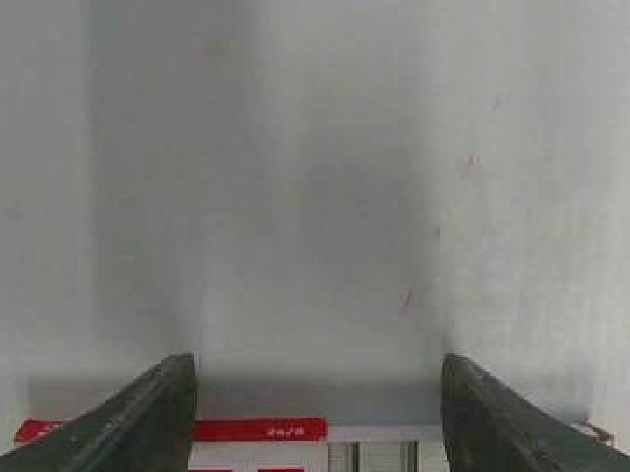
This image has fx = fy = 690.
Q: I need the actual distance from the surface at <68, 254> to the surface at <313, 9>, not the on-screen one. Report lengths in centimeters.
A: I'd say 7.2 centimeters.
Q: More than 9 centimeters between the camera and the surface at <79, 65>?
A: Yes.
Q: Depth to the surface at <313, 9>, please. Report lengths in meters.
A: I'd estimate 0.140 meters.
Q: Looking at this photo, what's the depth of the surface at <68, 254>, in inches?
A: About 5.8 inches from the camera.
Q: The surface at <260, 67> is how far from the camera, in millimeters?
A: Maybe 141 millimeters.
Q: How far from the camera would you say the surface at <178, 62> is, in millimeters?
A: I'd estimate 141 millimeters.
